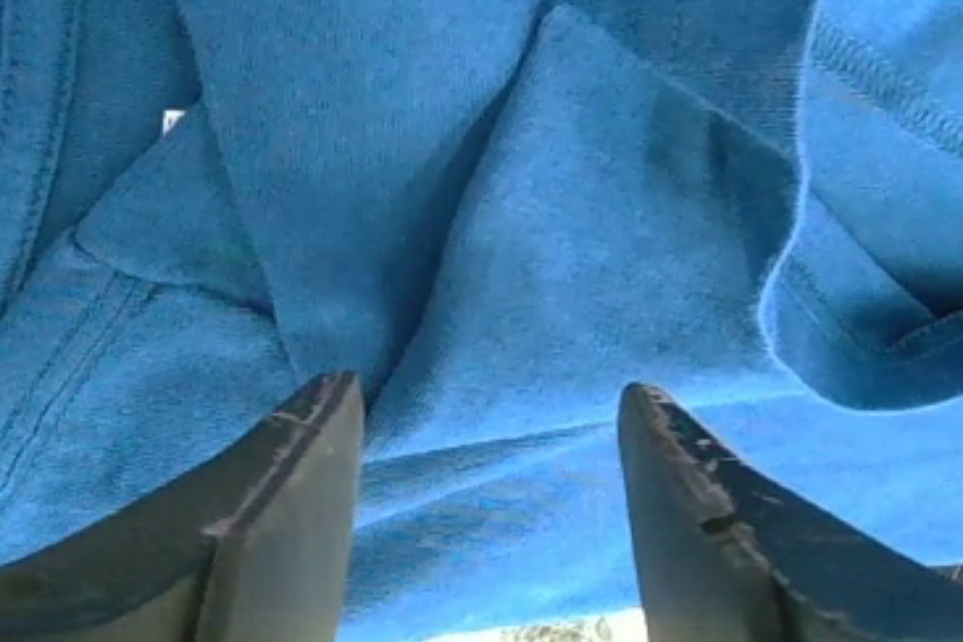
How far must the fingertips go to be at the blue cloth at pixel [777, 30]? Approximately 6.6 centimeters
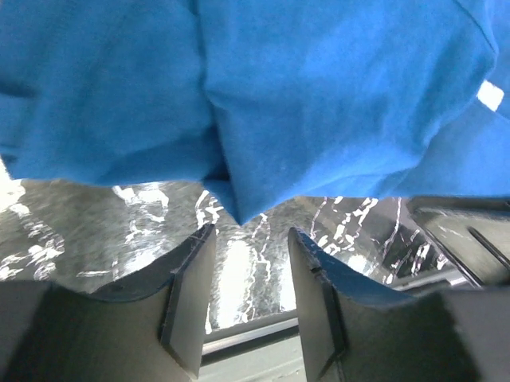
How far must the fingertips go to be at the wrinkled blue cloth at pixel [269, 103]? Approximately 6.9 centimeters
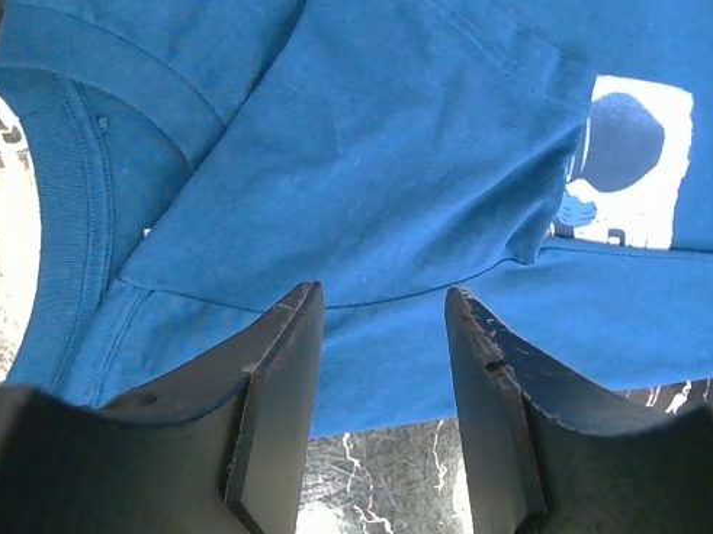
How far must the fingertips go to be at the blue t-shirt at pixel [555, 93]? Approximately 20.0 centimeters
